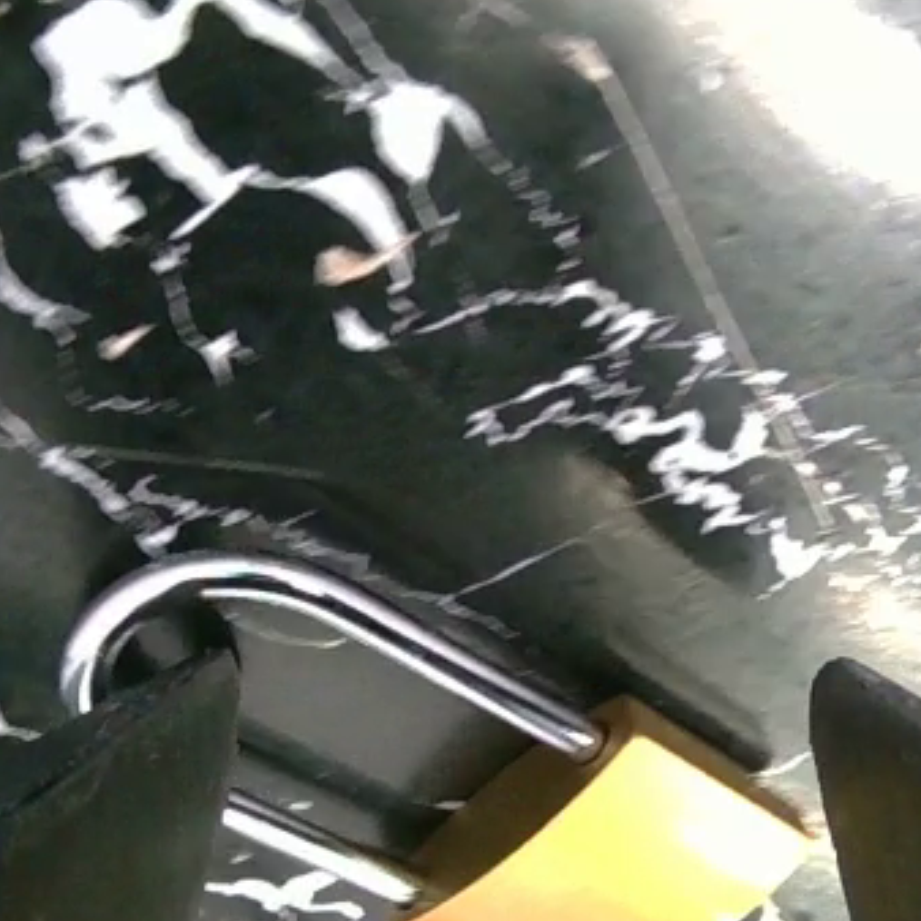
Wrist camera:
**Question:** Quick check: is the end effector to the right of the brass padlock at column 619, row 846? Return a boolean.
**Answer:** False

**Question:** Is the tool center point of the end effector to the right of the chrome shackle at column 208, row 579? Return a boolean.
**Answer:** True

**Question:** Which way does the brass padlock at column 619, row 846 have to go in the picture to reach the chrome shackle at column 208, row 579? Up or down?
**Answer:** Up.

